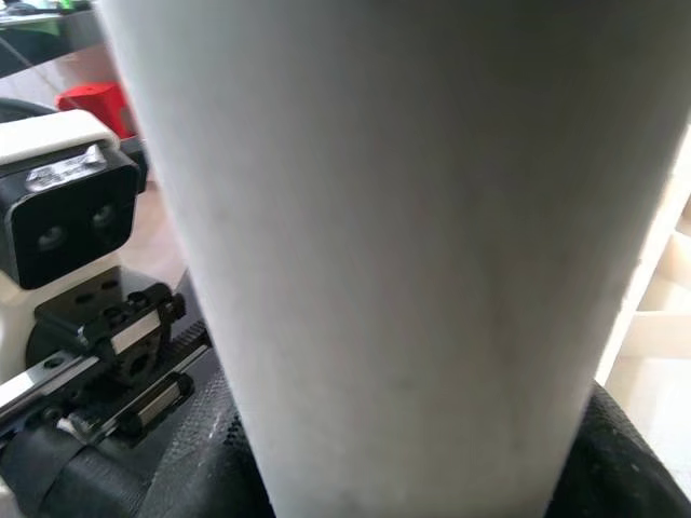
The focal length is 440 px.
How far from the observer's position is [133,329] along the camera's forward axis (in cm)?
14.8

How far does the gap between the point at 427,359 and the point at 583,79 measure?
0.034 metres

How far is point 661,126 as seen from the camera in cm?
4.3

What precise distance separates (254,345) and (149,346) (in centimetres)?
12.0

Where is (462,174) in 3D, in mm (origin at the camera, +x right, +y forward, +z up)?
(11, 42, 8)

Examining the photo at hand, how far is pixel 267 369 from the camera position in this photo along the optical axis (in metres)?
0.057

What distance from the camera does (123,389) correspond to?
0.152 metres

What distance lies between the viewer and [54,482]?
12.5 cm

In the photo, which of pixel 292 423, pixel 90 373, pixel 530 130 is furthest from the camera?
pixel 90 373

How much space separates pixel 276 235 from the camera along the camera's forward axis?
0.154 feet

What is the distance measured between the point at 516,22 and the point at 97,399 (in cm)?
16.2

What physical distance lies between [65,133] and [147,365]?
0.084m

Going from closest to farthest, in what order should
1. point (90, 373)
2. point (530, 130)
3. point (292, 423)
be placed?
point (530, 130), point (292, 423), point (90, 373)

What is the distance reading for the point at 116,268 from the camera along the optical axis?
6.06 inches

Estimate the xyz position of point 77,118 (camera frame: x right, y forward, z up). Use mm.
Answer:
(-80, 130, 40)

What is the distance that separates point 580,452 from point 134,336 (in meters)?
0.136

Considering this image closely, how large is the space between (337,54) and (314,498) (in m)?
0.059

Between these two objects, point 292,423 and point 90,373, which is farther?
point 90,373

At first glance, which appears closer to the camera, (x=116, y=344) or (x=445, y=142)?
(x=445, y=142)

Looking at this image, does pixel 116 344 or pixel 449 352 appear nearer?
pixel 449 352

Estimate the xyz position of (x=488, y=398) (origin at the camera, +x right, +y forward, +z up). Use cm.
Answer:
(1.8, 5.6, -1.9)

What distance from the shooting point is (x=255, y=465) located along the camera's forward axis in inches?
2.48

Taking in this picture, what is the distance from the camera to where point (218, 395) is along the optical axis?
6.8 cm
